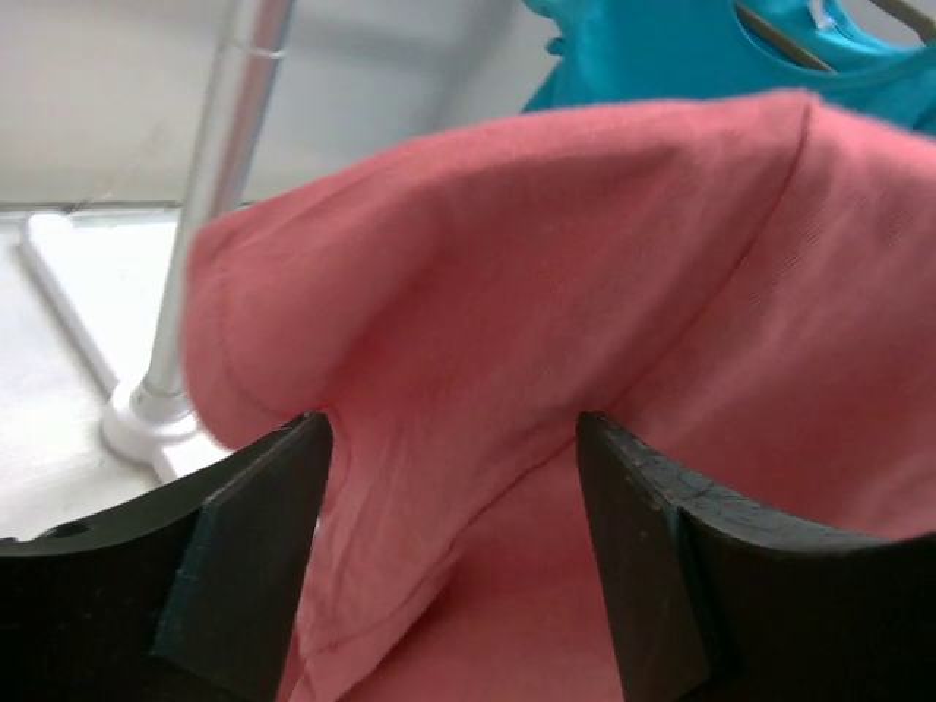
<question>what sideways move puts the gripper in line with the cloth seen at column 707, row 274, in centimetres?</question>
<answer>right by 5.6cm</answer>
<question>how far do I still have to push forward to be even with the cloth seen at column 707, row 274
I need it in centimetres.</question>
<answer>approx. 1.0cm</answer>
